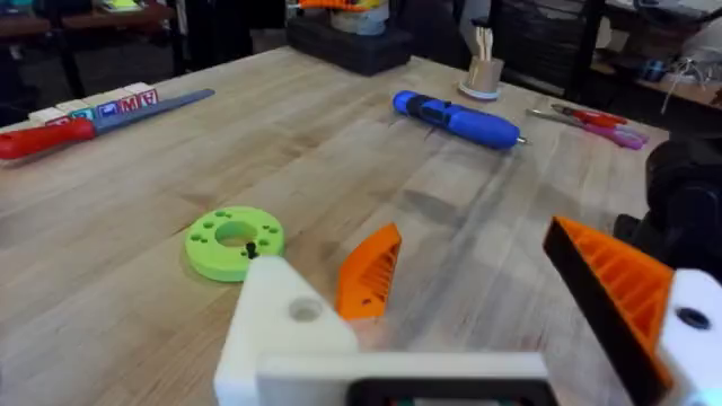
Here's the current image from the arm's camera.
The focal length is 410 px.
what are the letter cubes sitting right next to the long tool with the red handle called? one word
blocks
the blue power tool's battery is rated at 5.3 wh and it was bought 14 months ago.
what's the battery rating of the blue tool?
the blue tool's battery is rated at 5.3 wh.
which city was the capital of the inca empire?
cusco
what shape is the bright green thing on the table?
round, like a ring
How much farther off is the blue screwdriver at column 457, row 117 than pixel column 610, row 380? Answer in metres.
roughly 0.299 m
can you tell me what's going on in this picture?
a gripper is over a wooden table with a green ring, a blue power tool, a red-handled tool, letter blocks and some other items on it.
